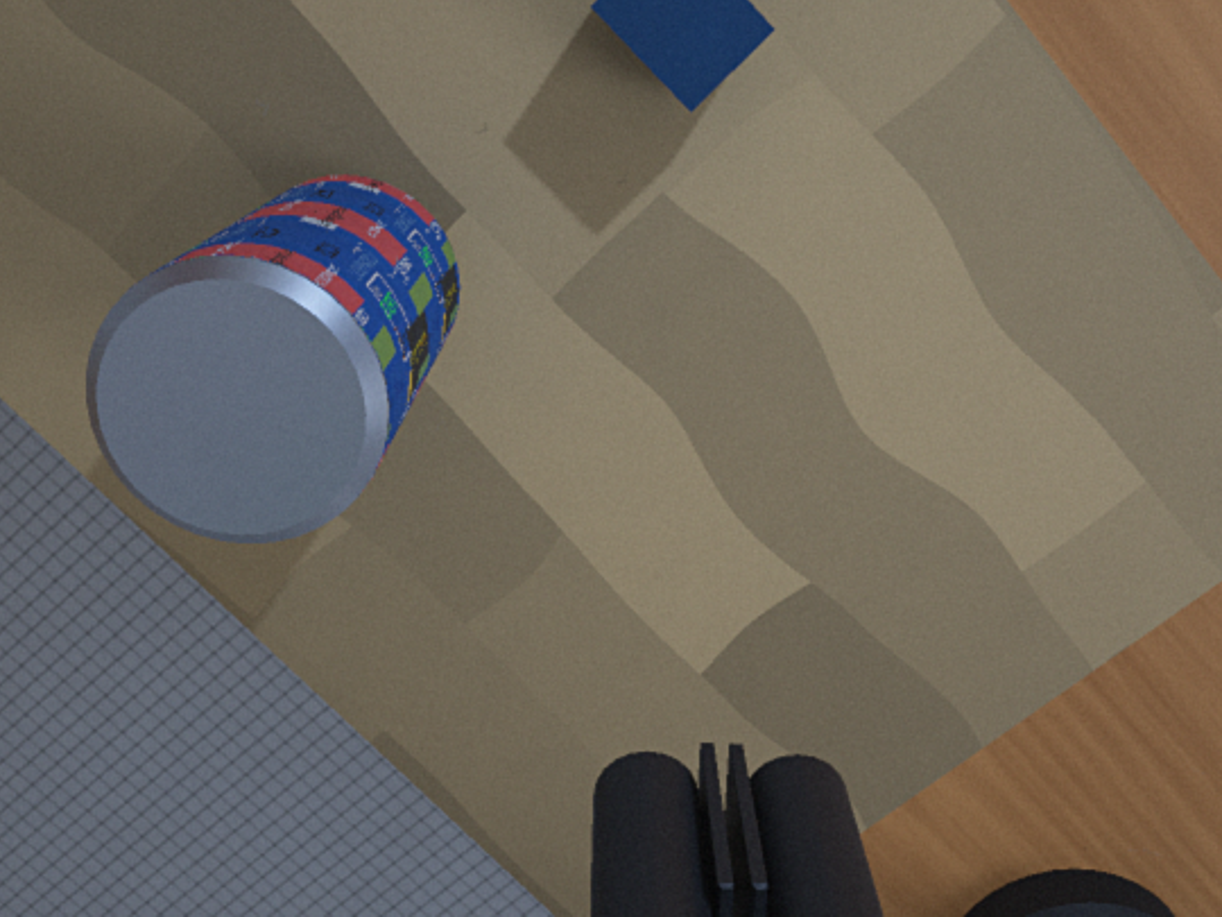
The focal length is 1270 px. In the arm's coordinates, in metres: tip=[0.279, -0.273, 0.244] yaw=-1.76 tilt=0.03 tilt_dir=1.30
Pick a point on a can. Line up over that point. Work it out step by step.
Can: at (274, 361)
Where the gripper would land: (661, 189)
Gap right in the picture ~ -0.083 m
Gap up in the picture ~ -0.020 m
Picture right, in the arm's axes = (cos(yaw), sin(yaw)) = (cos(-1.76), sin(-1.76)) = (-0.188, -0.982)
Picture up, in the arm's axes = (-sin(yaw), cos(yaw)) = (0.982, -0.188)
Move = gap right * picture right + gap up * picture up = -0.083 * (-0.188, -0.982) + (-0.020) * (0.982, -0.188) = (-0.004, 0.085) m
New position = tip + move = (0.279, -0.273) + (-0.004, 0.085) = (0.275, -0.188) m
Length of the move = sqrt((-0.004)**2 + 0.085**2) = 0.085 m
Lined up already (within 0.02 m)? 0.085 >= 0.02, so no
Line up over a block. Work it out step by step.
Block: at (682, 16)
Where the gripper would land: (661, 189)
Gap right in the picture ~ 0.003 m
Gap up in the picture ~ 0.050 m
Picture right, in the arm's axes = (cos(yaw), sin(yaw)) = (cos(-1.76), sin(-1.76)) = (-0.188, -0.982)
Picture up, in the arm's axes = (-sin(yaw), cos(yaw)) = (0.982, -0.188)
Move = gap right * picture right + gap up * picture up = 0.003 * (-0.188, -0.982) + 0.050 * (0.982, -0.188) = (0.049, -0.012) m
New position = tip + move = (0.279, -0.273) + (0.049, -0.012) = (0.328, -0.285) m
Length of the move = sqrt(0.049**2 + (-0.012)**2) = 0.050 m
Lined up already (within 0.02 m)? 0.050 >= 0.02, so no
